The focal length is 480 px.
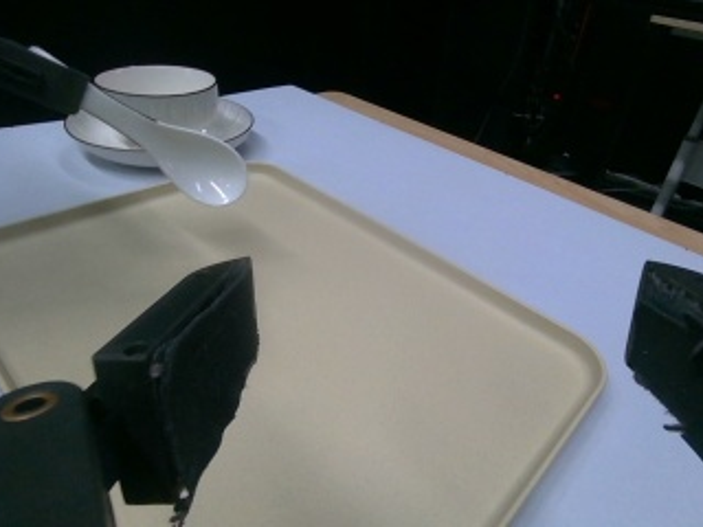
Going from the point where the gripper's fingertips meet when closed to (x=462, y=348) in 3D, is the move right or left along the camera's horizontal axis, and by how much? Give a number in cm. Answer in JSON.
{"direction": "right", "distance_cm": 5.2}

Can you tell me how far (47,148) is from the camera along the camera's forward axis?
0.507 meters

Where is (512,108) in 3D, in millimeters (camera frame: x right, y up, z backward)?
(522, 500, -1495)

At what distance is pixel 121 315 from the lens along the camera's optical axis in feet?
1.021

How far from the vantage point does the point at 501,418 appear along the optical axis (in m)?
0.256

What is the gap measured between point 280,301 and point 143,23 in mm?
685

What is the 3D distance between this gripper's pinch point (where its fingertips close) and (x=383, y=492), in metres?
0.149

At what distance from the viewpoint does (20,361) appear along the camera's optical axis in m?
0.279

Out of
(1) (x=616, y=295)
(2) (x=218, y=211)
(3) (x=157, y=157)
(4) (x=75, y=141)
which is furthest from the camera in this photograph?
(4) (x=75, y=141)

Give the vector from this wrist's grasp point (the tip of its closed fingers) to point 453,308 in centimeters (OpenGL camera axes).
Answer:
(5.3, -2.5, -21.9)

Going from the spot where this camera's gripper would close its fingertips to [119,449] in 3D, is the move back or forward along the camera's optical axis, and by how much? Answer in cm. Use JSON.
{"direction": "back", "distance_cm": 4.2}

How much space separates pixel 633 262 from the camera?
0.397 m

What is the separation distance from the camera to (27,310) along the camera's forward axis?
31.2 cm

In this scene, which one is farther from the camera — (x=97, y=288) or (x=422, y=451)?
(x=97, y=288)

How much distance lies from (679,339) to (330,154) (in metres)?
0.492

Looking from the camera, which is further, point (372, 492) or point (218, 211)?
point (218, 211)

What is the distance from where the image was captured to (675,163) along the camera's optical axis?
148.2 centimetres

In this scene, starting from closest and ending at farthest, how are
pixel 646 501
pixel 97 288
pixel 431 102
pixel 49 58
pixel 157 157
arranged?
1. pixel 646 501
2. pixel 49 58
3. pixel 157 157
4. pixel 97 288
5. pixel 431 102

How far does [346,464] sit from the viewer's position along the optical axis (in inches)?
9.18

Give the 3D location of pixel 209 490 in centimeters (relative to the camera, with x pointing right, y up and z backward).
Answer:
(-6.3, -10.2, -22.1)

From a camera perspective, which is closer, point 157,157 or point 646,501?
point 646,501

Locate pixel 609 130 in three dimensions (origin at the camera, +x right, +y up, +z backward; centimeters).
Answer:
(95.5, 49.3, -168.0)

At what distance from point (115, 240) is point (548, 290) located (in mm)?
333

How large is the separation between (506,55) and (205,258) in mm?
1314

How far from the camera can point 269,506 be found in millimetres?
216

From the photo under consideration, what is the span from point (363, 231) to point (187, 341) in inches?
13.33

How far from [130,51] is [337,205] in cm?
58.2
